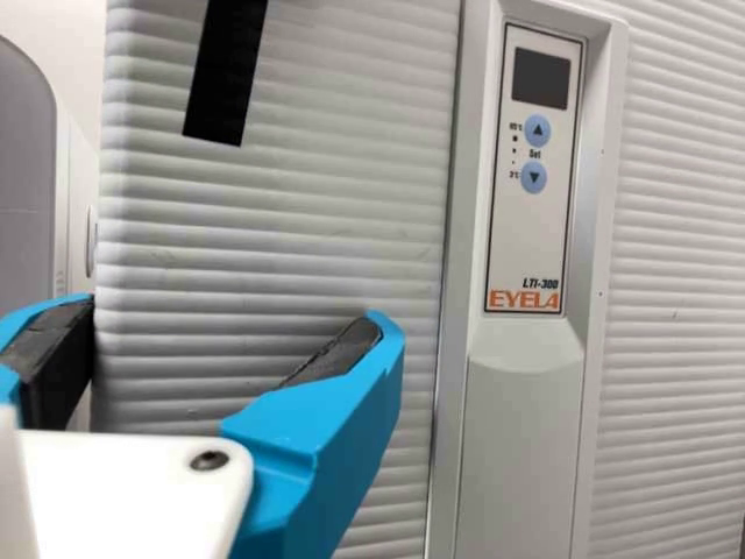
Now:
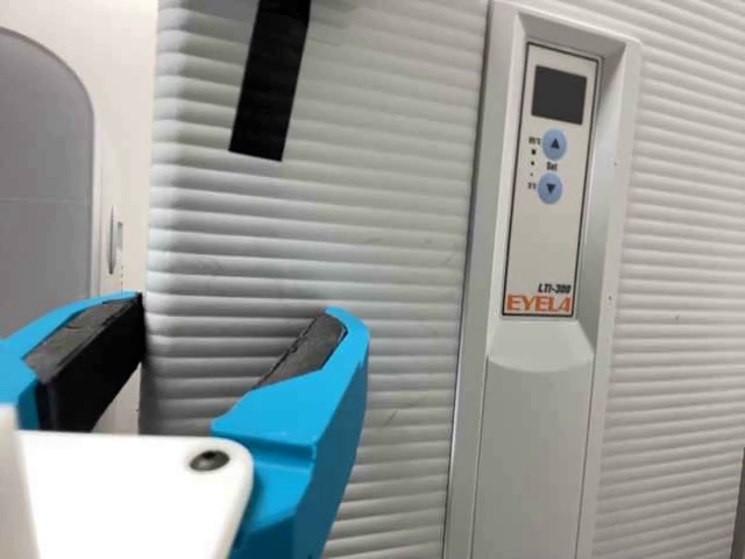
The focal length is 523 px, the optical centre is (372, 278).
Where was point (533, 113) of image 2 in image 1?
[514, 98]
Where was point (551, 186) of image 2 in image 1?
[534, 175]
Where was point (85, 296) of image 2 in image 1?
[46, 299]
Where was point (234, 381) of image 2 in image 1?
[191, 382]
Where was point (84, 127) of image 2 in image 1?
[46, 120]
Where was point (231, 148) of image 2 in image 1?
[184, 132]
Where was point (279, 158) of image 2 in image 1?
[238, 144]
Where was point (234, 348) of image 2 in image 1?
[191, 347]
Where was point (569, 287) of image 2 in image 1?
[557, 282]
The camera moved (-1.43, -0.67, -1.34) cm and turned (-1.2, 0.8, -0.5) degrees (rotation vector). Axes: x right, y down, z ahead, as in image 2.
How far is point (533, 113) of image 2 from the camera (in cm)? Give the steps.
Match in image 1: (514, 98)
Lens distortion: small
Without the rotation = (514, 98) rotated by (1.2, -0.8, 0.5) degrees = (509, 88)
Parallax in y = 88 - 113 = -25 px
Pixels from centre = 88 - 278 = -190 px
Depth = (focal length * move down - pixels from centre * move ahead) / parallax = (523 * (-0.67) - (-190) * (-1.34)) / (-25) = (-350.41 - 254.6) / (-25) = -605.01 / (-25) = 24.2 cm
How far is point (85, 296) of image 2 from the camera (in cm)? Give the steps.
Match in image 1: (46, 299)
Lens distortion: small
Without the rotation = (46, 299) rotated by (1.2, -0.8, 0.5) degrees = (36, 285)
Parallax in x = 36 - 85 = -49 px
Pixels from centre = 36 - 372 = -336 px
Depth = (focal length * move right - pixels from centre * move ahead) / parallax = (523 * (-1.43) - (-336) * (-1.34)) / (-49) = (-747.89 - 450.24) / (-49) = -1198.13 / (-49) = 24.5 cm
